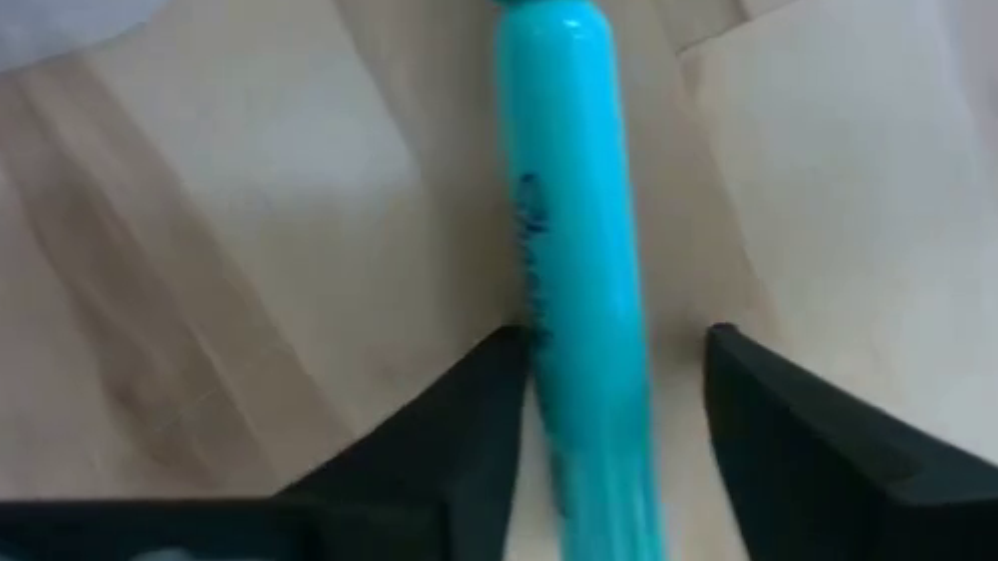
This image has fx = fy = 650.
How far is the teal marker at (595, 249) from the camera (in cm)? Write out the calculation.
Physical size ~ 1.6 cm
Opposite edges: (522, 259), (635, 244)
Apparent size = sqrt((635 - 522)**2 + (259 - 244)**2) = 114 px
Depth = focal length * physical size / apparent size = 650 * 1.6 / 114 = 9.1 cm
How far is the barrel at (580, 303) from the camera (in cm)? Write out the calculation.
Physical size ~ 1.6 cm
Opposite edges: (532, 309), (639, 297)
Apparent size = sqrt((639 - 532)**2 + (309 - 297)**2) = 108 px
Depth = focal length * physical size / apparent size = 650 * 1.6 / 108 = 9.6 cm
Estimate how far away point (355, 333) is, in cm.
10.5
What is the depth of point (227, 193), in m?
0.098
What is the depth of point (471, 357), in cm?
9.0
